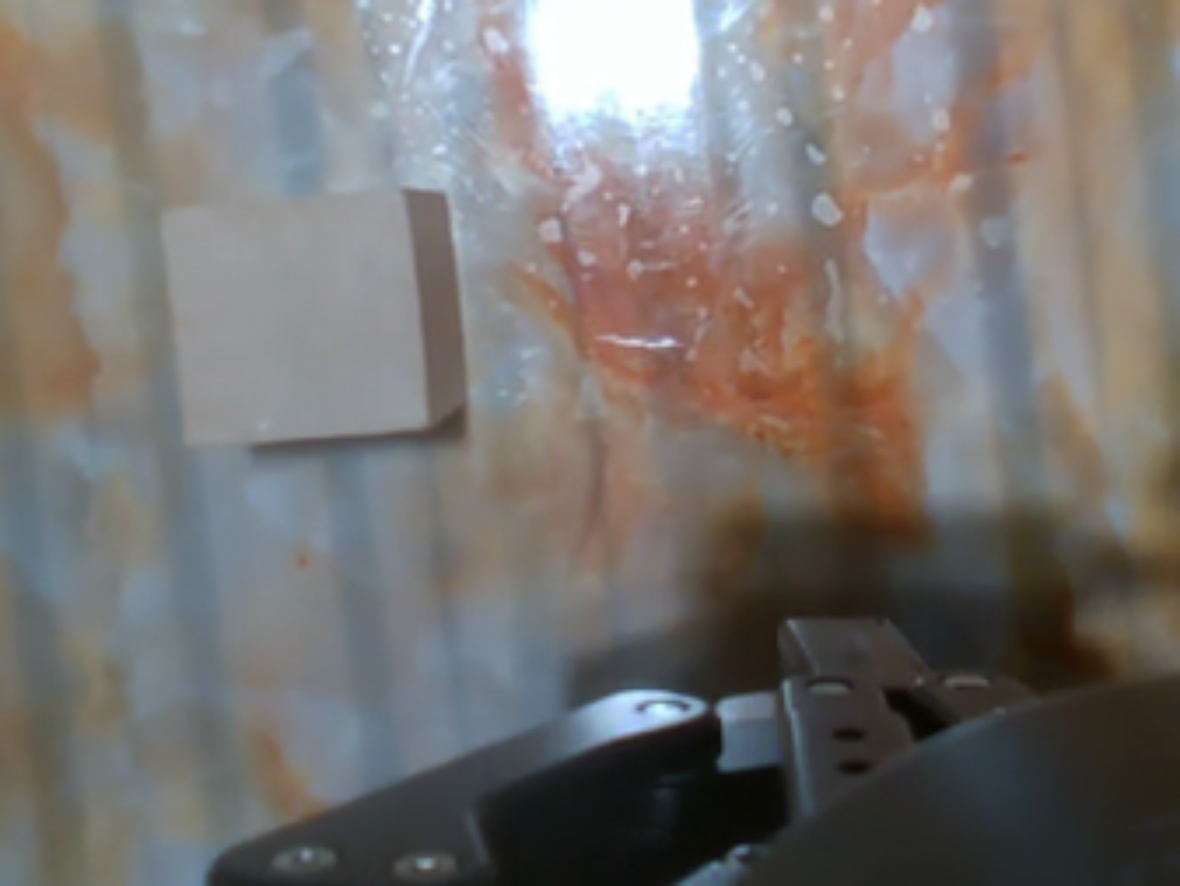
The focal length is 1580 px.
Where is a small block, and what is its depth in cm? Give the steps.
Pixel: (309, 320)
Edge pixels: (306, 197), (324, 438)
Span in pixels = √((324 - 306)² + (438 - 197)²) = 242 px
Real span ≈ 5.6 cm
Depth = focal length · real span / span in pixels = 1580 · 5.6 / 242 = 36.6 cm
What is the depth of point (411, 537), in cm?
43.1
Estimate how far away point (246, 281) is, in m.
0.370
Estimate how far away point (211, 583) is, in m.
0.435
